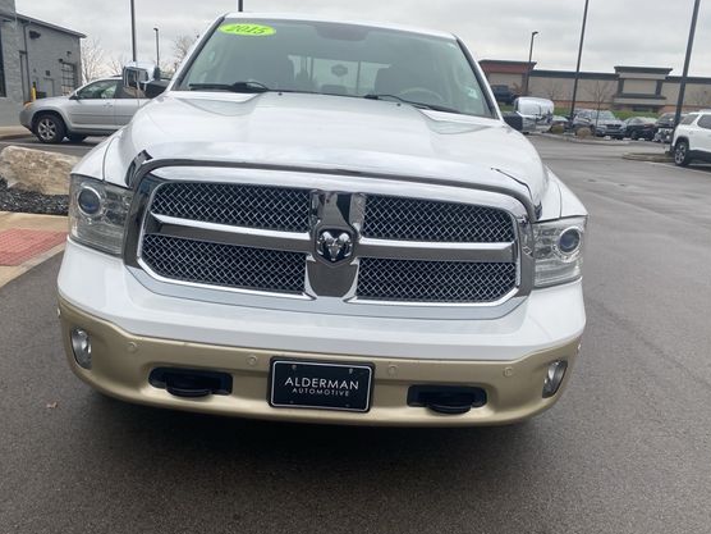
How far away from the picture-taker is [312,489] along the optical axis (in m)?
2.64

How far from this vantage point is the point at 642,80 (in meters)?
74.8

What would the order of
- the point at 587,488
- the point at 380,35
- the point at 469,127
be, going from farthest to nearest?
the point at 380,35
the point at 469,127
the point at 587,488

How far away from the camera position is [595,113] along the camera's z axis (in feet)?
154

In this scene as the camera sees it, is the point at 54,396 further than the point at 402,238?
Yes

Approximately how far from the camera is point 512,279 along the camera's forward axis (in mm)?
2481

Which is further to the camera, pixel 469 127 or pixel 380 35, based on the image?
pixel 380 35

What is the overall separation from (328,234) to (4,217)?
19.4 feet

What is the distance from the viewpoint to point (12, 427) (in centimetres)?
294

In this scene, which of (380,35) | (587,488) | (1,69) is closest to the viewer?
(587,488)

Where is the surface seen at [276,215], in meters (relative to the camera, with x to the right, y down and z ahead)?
(-0.27, -0.18, 2.32)

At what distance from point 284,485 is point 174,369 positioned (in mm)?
719

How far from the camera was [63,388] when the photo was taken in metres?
3.31

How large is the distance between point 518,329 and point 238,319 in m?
0.98

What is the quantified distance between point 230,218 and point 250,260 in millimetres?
161

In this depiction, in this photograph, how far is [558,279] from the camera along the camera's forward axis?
2.60 metres

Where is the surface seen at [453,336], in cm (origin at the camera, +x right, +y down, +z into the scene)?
(33, 24, 232)

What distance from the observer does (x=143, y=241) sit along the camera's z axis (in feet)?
7.71

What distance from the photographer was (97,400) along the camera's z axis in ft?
10.5

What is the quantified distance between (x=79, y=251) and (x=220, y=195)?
1.98ft

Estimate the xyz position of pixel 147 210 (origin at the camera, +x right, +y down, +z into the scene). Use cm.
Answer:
(-72, -19, 232)

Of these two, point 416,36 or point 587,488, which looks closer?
point 587,488

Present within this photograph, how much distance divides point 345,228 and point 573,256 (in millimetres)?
942
